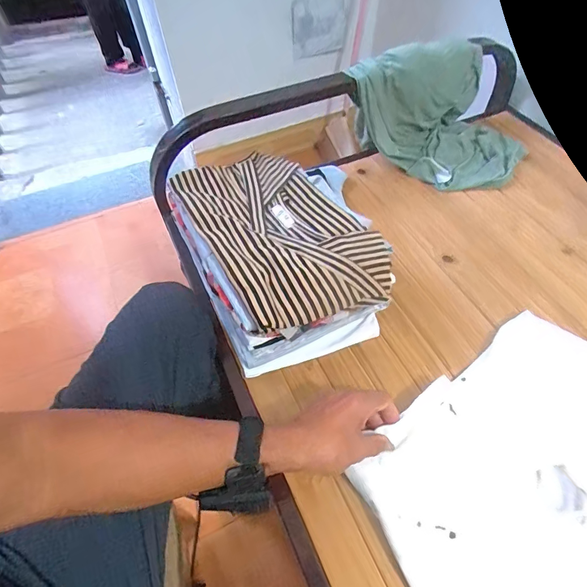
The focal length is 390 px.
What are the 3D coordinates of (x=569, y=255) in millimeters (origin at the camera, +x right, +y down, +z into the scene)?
(437, -61, 612)

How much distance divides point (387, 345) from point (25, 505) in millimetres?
411

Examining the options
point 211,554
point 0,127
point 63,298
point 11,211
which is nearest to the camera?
point 211,554

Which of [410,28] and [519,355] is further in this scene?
[410,28]

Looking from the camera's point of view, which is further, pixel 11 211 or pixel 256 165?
pixel 11 211

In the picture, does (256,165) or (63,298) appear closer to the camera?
(256,165)

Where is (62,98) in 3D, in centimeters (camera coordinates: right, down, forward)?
(-139.2, -117.1, 232.4)

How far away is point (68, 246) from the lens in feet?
3.736

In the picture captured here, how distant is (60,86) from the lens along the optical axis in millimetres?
2328

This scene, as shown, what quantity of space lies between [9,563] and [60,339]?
803mm

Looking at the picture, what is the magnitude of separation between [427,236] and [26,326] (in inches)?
40.25

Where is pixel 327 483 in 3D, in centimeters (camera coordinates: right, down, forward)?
(3.7, 21.0, 42.8)

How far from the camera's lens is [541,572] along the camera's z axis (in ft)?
1.208

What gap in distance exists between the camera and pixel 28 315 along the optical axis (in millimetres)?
1034

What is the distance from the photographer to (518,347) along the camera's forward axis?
512mm

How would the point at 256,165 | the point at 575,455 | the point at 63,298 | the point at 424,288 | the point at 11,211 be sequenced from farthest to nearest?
the point at 11,211 > the point at 63,298 > the point at 256,165 > the point at 424,288 > the point at 575,455

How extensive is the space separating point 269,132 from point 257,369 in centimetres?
104.2

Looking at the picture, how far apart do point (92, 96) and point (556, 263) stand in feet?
8.396

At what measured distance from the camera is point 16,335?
102.3 cm

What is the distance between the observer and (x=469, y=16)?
1.453 metres

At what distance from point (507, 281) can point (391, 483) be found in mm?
361

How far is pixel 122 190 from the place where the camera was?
1.329 metres

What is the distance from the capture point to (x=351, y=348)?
0.528m
